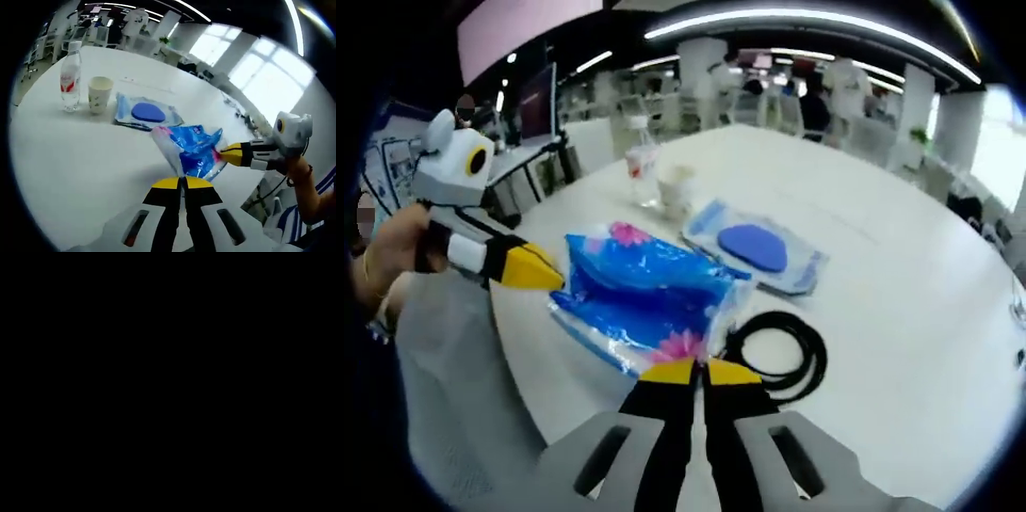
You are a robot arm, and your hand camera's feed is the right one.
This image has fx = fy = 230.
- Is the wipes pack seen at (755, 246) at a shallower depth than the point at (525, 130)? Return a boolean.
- true
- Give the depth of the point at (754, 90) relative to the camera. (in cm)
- Approximately 216.8 centimeters.
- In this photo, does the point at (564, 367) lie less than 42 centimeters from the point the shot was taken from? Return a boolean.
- true
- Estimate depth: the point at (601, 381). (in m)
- The camera is 0.203 meters from the point at (601, 381).
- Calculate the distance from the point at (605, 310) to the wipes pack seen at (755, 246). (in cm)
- I'd say 23.8 centimeters.
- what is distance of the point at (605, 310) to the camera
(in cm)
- About 13.9 centimeters.
